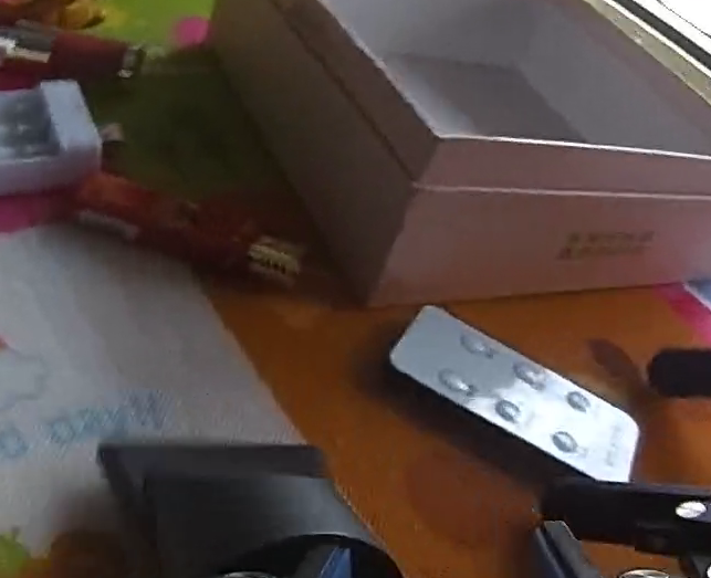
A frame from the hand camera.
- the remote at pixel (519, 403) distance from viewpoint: 25.3 centimeters.
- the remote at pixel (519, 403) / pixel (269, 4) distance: 19.4 centimeters.
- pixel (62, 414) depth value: 20.7 centimeters.
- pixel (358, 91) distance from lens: 27.4 centimeters.
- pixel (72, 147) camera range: 27.0 centimeters.
